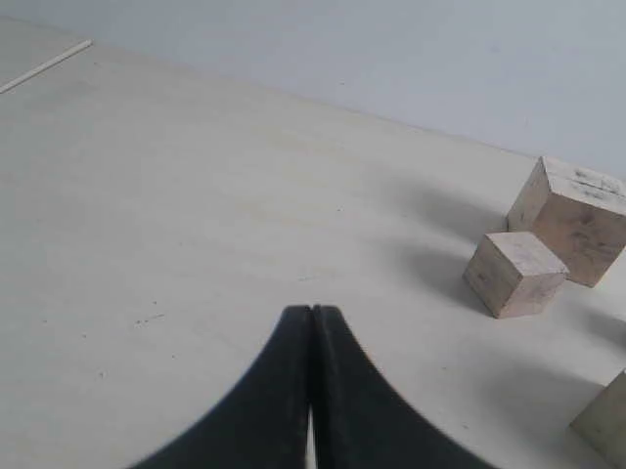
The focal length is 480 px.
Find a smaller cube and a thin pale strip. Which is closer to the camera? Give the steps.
Smaller cube: at (514, 273), depth ≈ 35.6 cm
Thin pale strip: at (44, 66), depth ≈ 60.3 cm
Comparison: 35.6 < 60.3
Closer to the camera: smaller cube
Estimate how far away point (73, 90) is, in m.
0.57
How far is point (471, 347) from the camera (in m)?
0.35
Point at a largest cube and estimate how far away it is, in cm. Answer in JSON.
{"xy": [571, 218], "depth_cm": 40.7}
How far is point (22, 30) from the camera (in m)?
0.68
